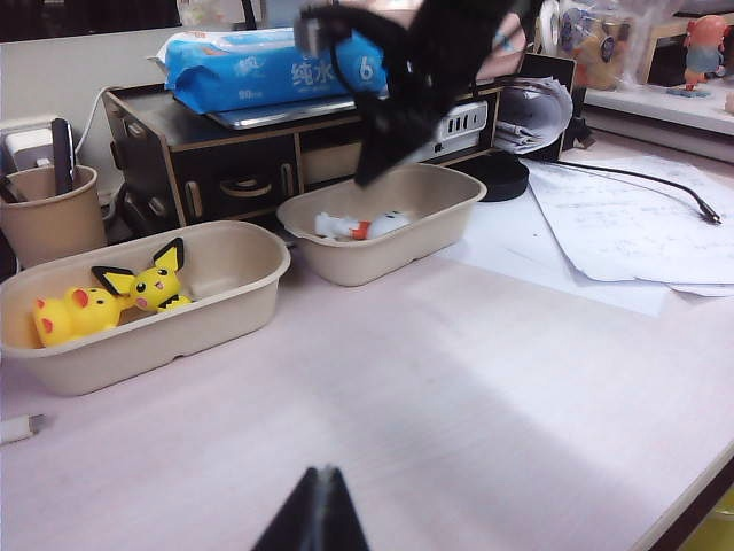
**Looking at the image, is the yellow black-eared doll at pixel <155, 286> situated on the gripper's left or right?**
left

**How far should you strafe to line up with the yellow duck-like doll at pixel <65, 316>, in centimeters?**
19.1 left

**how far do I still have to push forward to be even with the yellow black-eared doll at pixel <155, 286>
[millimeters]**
242

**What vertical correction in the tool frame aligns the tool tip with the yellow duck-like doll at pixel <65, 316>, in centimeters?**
10.5 down

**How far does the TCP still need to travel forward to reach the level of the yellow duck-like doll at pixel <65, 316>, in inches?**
8.4

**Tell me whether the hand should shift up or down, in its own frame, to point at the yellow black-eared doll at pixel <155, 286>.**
down

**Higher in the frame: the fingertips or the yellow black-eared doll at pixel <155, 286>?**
the yellow black-eared doll at pixel <155, 286>

